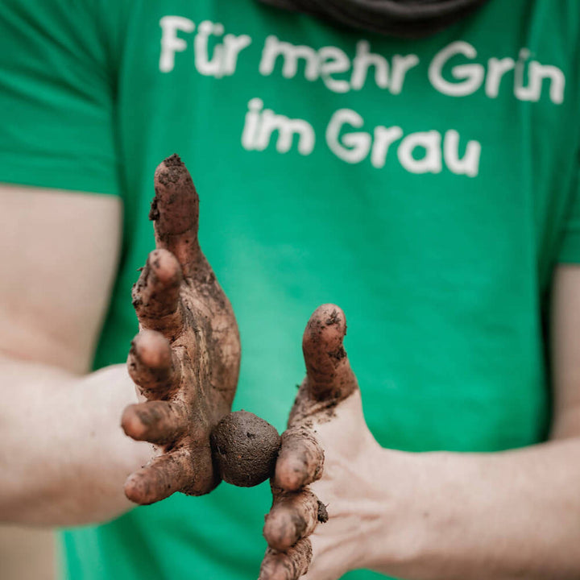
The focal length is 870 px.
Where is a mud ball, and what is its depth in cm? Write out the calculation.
Location: (245, 449)
Edge pixels: (238, 411), (252, 486)
Span in the image = √((252 − 238)² + (486 − 411)²) = 76 px
Physical span ≈ 3.7 cm
Depth = focal length × physical span / span in the image = 870 × 3.7 / 76 = 42.4 cm
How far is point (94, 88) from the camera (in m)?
0.56
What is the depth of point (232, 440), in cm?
42.1
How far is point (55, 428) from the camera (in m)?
0.53
